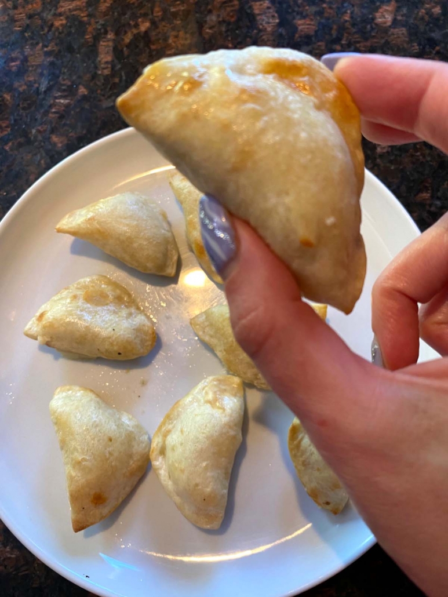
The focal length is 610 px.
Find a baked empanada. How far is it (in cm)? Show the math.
Position in the image: (266, 153)
Edges: (176, 56), (364, 275)
Span in the image = √((364 - 176)² + (275 - 56)²) = 289 px
Physical span ≈ 8.3 cm
Distance = focal length · physical span / span in the image = 610 · 8.3 / 289 = 17.5 cm
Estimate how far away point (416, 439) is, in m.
0.173
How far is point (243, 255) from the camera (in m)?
0.178
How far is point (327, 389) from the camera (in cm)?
17.4
